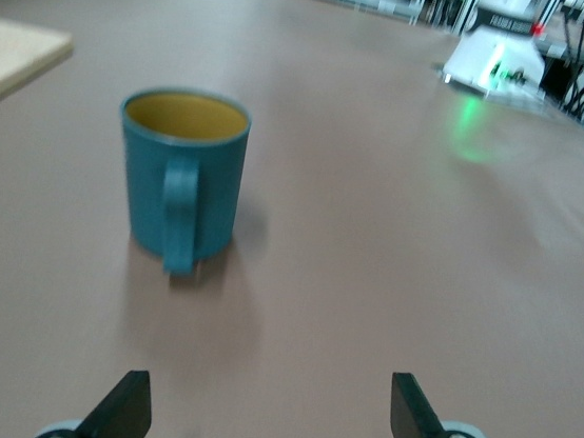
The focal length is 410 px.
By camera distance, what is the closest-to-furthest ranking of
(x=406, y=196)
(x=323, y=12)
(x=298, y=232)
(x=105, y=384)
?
(x=105, y=384) → (x=298, y=232) → (x=406, y=196) → (x=323, y=12)

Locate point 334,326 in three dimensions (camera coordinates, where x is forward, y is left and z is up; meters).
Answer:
(0.265, -0.028, -0.071)

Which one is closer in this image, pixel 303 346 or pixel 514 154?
pixel 303 346

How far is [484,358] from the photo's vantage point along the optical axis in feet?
0.881

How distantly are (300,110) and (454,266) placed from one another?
1.039 ft

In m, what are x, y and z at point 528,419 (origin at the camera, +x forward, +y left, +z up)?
(0.237, -0.141, -0.120)

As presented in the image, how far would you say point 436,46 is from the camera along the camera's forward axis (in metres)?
1.161

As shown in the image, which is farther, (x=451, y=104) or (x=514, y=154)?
(x=451, y=104)

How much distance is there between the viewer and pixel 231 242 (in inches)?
12.31

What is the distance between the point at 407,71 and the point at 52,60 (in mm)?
659

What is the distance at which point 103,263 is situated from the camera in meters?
0.271

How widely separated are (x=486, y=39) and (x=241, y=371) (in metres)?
0.841

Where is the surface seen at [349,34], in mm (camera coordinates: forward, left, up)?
(1041, -147, 470)

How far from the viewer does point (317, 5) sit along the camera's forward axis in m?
1.296

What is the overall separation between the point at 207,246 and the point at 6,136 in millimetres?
231

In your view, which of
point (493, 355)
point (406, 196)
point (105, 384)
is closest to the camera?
point (105, 384)

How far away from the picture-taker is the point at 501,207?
451 mm

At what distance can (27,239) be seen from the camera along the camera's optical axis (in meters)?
0.274

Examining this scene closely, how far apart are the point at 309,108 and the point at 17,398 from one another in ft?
1.558

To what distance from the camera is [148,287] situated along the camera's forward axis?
26.2cm

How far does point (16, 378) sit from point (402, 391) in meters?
0.185

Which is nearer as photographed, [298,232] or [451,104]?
[298,232]

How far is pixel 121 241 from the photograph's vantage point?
0.291 metres
